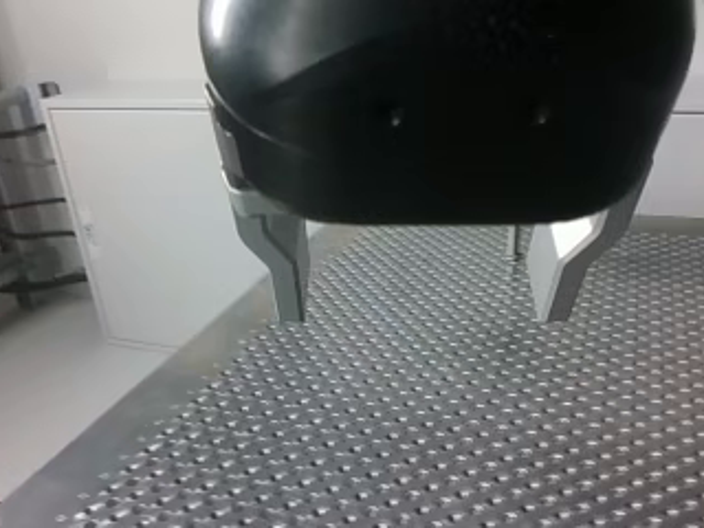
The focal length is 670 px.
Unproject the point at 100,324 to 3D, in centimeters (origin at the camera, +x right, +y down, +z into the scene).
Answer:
(-78.7, 19.0, 211.4)

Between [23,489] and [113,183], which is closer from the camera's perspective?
[23,489]

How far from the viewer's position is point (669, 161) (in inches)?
47.09

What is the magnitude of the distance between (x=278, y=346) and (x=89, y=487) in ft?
0.651

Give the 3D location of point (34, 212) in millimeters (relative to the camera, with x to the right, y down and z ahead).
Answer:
(-998, -161, 2145)

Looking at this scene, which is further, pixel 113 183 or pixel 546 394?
pixel 113 183

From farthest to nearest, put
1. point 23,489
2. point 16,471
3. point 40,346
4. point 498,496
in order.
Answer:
point 40,346, point 16,471, point 23,489, point 498,496

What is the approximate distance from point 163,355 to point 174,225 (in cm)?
41.7

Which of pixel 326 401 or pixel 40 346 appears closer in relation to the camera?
pixel 326 401

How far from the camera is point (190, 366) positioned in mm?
572

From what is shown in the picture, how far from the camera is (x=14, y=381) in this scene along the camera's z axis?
6.191 feet

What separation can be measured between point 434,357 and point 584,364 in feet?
0.395

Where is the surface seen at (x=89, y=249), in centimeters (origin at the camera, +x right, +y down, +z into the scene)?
(-71.1, -3.8, 183.8)

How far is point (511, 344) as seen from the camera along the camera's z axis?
567mm

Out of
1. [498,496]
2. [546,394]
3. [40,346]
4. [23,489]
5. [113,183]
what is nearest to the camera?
[498,496]

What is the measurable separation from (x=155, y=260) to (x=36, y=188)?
612mm

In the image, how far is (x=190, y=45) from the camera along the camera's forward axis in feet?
5.807

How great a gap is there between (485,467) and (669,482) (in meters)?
0.113

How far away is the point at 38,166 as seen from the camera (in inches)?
80.76

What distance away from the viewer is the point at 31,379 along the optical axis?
1893 mm

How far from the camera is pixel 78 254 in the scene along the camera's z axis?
2158 millimetres

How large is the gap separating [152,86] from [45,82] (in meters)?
0.433

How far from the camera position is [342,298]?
2.202 ft
